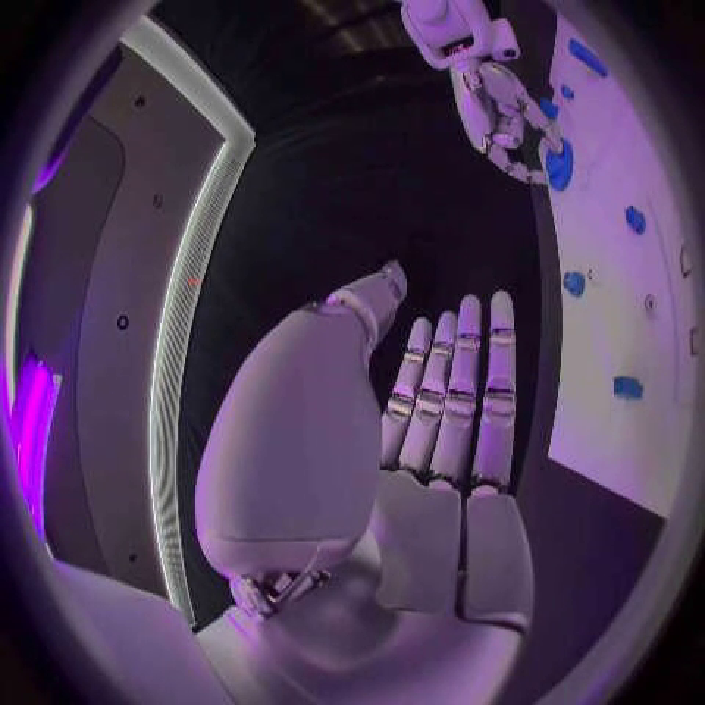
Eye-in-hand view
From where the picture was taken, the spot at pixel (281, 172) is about 81.9 cm away.
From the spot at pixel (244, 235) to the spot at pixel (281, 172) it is 32.7 cm.
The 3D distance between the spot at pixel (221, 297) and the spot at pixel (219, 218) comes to 54.7 cm.
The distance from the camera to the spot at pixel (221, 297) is 78.8 cm.
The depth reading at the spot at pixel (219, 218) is 96.2 cm.
